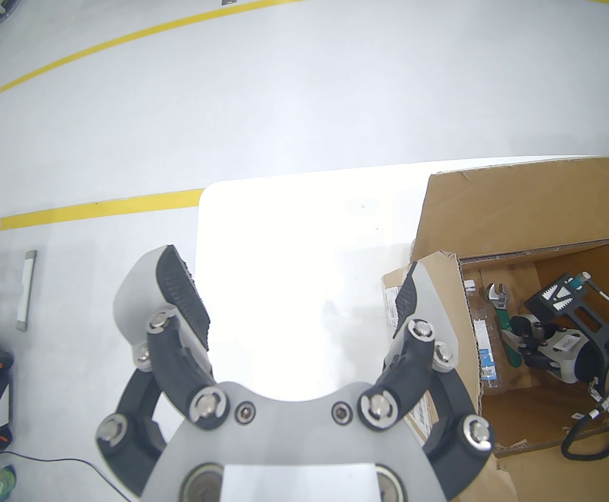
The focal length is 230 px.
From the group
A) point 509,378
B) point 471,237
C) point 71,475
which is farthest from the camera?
point 71,475

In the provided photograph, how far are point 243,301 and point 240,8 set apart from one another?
2138mm

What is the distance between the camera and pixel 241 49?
1.411m

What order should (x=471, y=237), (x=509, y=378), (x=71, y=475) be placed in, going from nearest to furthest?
1. (x=471, y=237)
2. (x=509, y=378)
3. (x=71, y=475)

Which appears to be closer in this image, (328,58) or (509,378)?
(509,378)

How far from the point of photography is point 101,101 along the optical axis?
4.851 feet

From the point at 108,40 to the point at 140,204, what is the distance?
61.18 inches

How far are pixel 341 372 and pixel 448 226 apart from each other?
318mm

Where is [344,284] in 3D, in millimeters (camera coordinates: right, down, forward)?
(94, 60, 450)

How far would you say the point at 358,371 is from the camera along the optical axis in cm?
41.6

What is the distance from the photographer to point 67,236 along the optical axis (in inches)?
52.40

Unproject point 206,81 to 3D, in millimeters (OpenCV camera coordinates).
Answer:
(-575, -1102, 1393)

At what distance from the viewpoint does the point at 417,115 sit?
3.912 feet

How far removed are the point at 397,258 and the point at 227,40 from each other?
1.880m

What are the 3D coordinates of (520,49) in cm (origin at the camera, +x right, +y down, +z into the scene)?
(140.2, -128.2, 121.7)

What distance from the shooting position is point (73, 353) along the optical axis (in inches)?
46.47

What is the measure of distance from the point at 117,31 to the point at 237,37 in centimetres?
109.2

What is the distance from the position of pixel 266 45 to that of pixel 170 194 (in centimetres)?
113.5

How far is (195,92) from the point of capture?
4.556 feet

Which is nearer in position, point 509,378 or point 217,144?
point 509,378

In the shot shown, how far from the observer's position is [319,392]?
41.7cm

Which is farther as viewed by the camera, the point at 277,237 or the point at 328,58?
the point at 328,58

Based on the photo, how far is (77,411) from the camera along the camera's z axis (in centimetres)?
111.0
